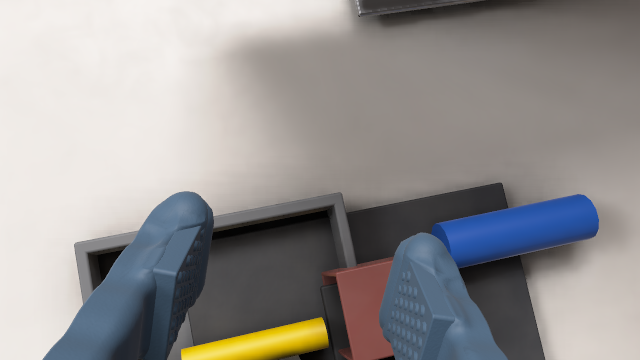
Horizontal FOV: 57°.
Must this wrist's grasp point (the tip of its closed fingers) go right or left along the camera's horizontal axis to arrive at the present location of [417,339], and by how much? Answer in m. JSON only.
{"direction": "right", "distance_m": 0.030}

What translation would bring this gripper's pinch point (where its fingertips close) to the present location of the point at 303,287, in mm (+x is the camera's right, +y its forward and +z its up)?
(-6, 265, -54)

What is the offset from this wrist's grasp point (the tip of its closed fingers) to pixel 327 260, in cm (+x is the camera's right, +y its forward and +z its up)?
(1.2, 27.1, -3.5)

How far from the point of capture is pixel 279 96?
1.542ft

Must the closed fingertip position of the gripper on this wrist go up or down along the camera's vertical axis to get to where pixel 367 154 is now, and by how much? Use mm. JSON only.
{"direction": "up", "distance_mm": 46}

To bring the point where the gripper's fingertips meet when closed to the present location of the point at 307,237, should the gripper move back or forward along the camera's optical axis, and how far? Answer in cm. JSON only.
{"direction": "forward", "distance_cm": 27.1}

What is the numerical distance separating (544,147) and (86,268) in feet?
1.21

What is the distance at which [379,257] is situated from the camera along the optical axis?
0.45m

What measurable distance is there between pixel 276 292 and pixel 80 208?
0.511 ft

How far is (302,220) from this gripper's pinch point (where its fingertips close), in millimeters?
276

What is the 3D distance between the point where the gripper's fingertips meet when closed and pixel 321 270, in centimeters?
27.2

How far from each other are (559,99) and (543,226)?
13.1cm

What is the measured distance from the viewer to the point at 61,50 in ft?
1.47

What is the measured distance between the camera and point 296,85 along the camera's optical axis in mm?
474

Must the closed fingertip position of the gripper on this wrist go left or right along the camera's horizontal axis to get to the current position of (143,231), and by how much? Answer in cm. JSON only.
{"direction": "left", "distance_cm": 3.9}

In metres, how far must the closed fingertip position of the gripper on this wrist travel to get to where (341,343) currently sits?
0.28

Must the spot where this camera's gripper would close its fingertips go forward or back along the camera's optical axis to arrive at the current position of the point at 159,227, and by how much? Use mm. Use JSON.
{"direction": "back", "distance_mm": 22}

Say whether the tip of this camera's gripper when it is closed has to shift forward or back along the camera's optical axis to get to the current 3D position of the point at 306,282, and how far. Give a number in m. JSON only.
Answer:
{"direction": "forward", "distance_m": 0.266}

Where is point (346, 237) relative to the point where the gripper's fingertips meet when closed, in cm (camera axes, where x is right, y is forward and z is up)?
(2.5, 24.8, -1.6)

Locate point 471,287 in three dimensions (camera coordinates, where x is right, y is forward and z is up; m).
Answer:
(0.117, 0.460, -0.083)
